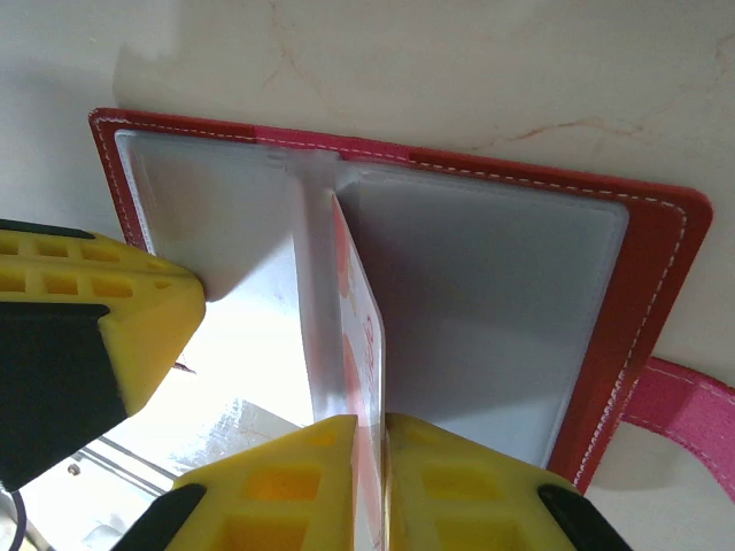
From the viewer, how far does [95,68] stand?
0.423ft

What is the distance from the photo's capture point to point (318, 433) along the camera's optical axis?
0.266ft

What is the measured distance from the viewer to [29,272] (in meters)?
0.113

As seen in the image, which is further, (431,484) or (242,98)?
(242,98)

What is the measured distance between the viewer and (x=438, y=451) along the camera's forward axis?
74mm

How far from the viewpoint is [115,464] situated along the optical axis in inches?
12.04

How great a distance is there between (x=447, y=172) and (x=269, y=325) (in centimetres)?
8.1

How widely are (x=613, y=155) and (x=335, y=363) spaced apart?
3.63 inches

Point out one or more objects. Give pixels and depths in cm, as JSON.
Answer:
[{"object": "pink strap", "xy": [689, 402], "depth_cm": 10.0}]

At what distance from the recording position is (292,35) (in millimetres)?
100

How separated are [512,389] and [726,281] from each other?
52 millimetres

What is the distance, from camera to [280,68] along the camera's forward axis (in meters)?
0.105

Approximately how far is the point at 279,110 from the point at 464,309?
2.65 inches

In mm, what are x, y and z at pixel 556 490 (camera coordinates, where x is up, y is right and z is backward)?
(-30, 26, -62)

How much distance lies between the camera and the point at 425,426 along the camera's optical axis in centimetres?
8.3

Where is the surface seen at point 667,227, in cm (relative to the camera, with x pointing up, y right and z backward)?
(0.9, 5.8, -8.5)

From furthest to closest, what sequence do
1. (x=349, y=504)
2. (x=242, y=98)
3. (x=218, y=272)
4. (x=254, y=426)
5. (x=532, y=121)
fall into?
(x=254, y=426) → (x=218, y=272) → (x=242, y=98) → (x=532, y=121) → (x=349, y=504)

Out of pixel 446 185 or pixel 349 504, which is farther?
pixel 446 185
